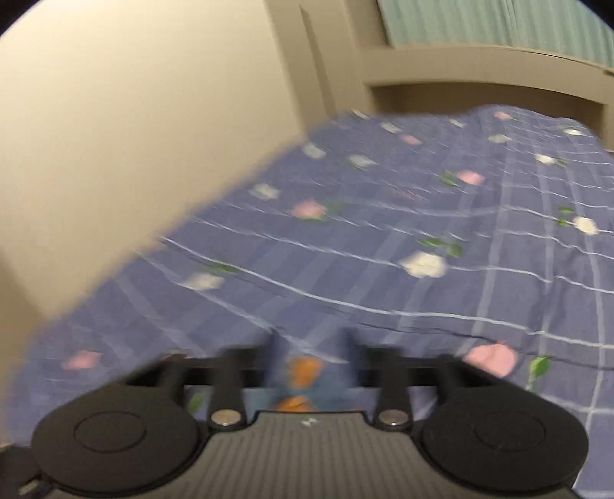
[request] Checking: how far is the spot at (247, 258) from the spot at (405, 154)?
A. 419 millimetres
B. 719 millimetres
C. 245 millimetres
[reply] A
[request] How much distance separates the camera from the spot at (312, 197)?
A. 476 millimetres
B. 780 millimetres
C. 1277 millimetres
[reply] A
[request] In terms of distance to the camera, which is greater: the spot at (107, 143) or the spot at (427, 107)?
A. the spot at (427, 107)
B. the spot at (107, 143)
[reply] A
